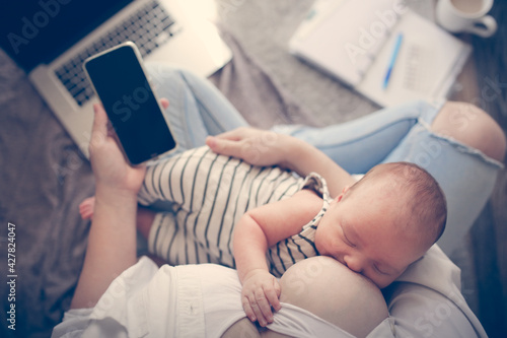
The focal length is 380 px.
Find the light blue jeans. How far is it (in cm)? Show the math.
Pixel: (349, 143)
Opposite edges: (157, 91), (495, 180)
Size in the image = sqrt((495 - 157)^2 + (180 - 91)^2) = 350 px
Physical size: about 50.8 cm
Depth = focal length * physical size / size in the image = 380 * 50.8 / 350 = 55.2 cm
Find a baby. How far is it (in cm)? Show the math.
Pixel: (288, 219)
Opposite edges: (84, 213), (443, 225)
Size in the image = sqrt((443 - 84)^2 + (225 - 213)^2) = 359 px
Physical size: about 43.8 cm
Depth = focal length * physical size / size in the image = 380 * 43.8 / 359 = 46.4 cm
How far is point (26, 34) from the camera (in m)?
0.536
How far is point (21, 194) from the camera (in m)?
0.547
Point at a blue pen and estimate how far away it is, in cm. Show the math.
Pixel: (392, 59)
Opposite edges: (384, 88), (402, 34)
Size in the image = sqrt((402 - 384)^2 + (88 - 34)^2) = 57 px
Physical size: about 11.3 cm
Depth = focal length * physical size / size in the image = 380 * 11.3 / 57 = 75.3 cm
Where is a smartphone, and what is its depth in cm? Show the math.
Pixel: (130, 103)
Opposite edges: (106, 50), (154, 158)
Size in the image = sqrt((154 - 106)^2 + (158 - 50)^2) = 118 px
Physical size: about 15.5 cm
Depth = focal length * physical size / size in the image = 380 * 15.5 / 118 = 49.9 cm
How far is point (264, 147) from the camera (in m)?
0.509
